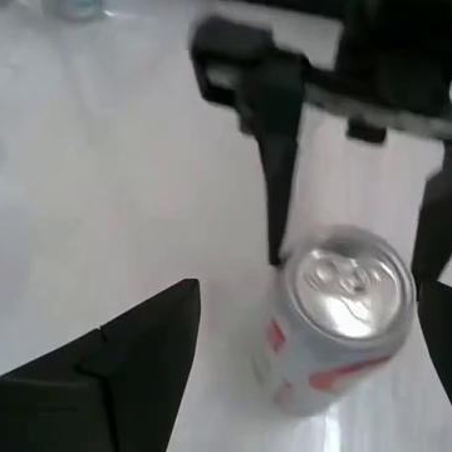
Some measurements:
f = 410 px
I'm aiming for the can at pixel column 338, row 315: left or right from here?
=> Right
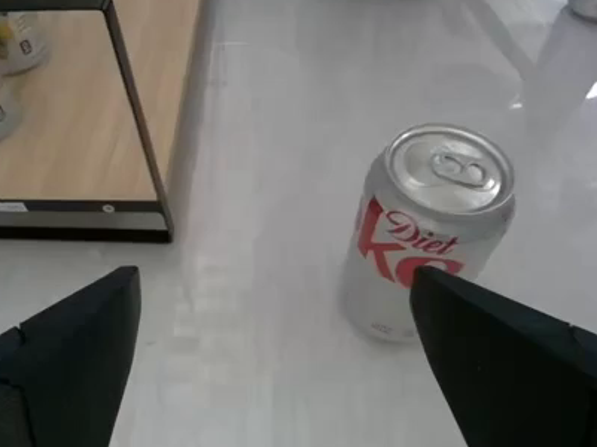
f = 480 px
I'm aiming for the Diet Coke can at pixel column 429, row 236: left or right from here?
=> Right
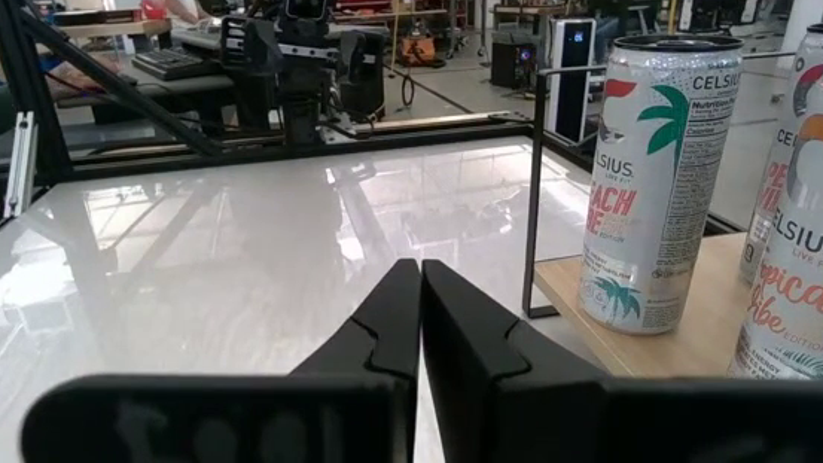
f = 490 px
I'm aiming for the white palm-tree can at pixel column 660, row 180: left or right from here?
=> Right
